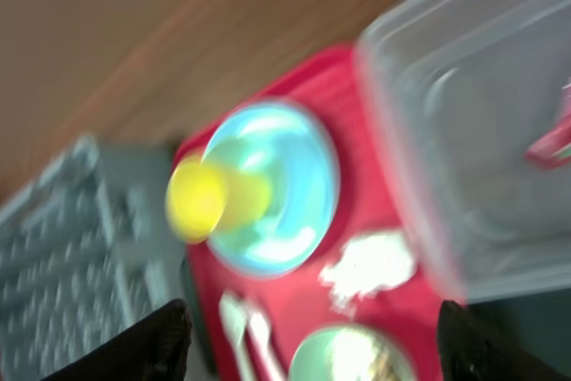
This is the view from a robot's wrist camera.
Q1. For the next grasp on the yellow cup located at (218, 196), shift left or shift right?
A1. left

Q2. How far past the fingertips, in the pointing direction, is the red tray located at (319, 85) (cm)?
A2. 30 centimetres in the pointing direction.

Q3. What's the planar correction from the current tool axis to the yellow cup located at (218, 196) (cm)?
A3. Move the gripper 9 centimetres left and 6 centimetres down.

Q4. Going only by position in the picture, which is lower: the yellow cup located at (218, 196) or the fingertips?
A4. In the picture, the fingertips appear lower than the yellow cup located at (218, 196).

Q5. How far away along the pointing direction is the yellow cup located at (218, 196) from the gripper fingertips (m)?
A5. Looks like 0.21 metres.

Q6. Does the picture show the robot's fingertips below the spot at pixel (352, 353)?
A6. No.

